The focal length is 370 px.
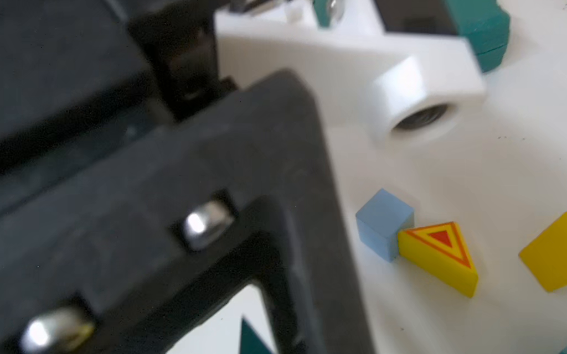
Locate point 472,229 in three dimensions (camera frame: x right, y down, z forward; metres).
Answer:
(0.137, 0.035, 0.257)

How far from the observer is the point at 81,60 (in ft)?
0.209

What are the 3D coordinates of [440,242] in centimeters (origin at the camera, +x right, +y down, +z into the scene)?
(10.1, 3.9, 23.0)

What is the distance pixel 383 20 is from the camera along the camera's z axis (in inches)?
4.64

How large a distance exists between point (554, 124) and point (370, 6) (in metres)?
0.270

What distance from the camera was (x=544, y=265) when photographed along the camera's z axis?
0.731 feet

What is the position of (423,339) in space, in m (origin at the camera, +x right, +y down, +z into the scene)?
(0.087, 0.093, 0.222)

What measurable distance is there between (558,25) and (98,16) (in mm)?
473

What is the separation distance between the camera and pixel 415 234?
0.238m

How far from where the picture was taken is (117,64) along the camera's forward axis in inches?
2.55

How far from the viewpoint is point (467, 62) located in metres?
0.116

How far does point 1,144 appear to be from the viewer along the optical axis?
0.058 metres

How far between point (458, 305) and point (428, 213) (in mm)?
69

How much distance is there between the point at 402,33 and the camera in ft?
0.387

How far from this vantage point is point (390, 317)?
0.771ft
